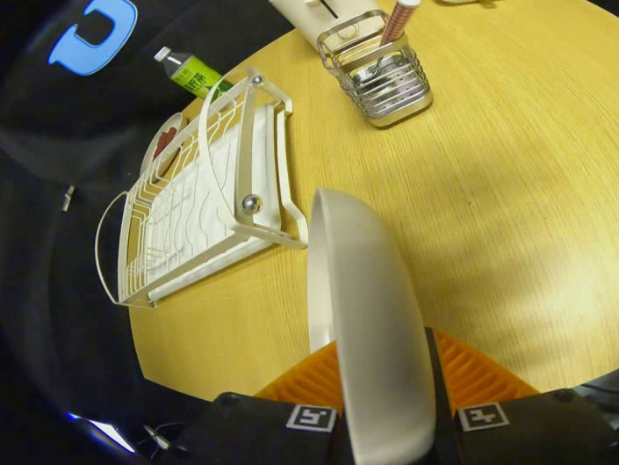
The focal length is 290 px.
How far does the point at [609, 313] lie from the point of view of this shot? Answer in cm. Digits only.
10.4
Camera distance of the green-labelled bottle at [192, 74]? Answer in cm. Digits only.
40.8
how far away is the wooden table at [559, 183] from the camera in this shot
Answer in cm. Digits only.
14.7
